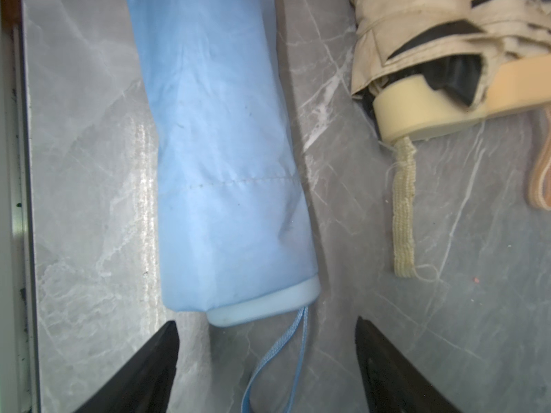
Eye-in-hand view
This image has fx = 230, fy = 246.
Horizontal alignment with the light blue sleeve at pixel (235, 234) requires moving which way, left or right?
left
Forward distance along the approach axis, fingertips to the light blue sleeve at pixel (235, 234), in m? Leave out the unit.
0.013
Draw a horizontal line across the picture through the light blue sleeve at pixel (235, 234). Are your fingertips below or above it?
below
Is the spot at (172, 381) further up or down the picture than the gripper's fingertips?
down
